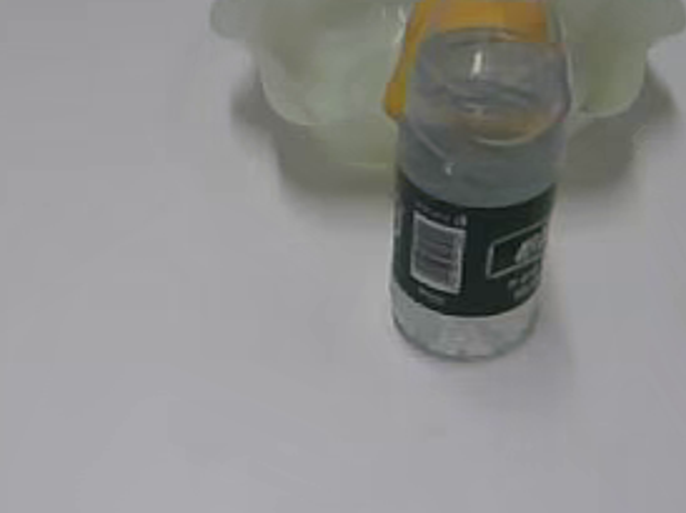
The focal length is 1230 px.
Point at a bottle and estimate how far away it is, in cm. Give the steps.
Pixel: (479, 93)
Opposite edges: (399, 120), (564, 120)
Size in pixels = 564 − 399 = 165 px
True size ≈ 5.6 cm
Distance = focal length × true size ÷ size in pixels = 1230 × 5.6 ÷ 165 = 41.7 cm
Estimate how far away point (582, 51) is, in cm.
59.2
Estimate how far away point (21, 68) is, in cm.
61.4
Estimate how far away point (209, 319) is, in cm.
49.6
